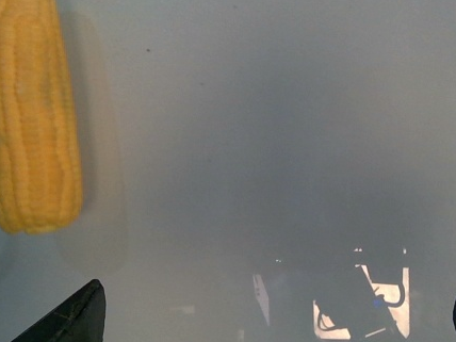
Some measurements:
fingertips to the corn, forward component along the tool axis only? 15.0 cm
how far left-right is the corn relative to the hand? Left by 12.4 cm
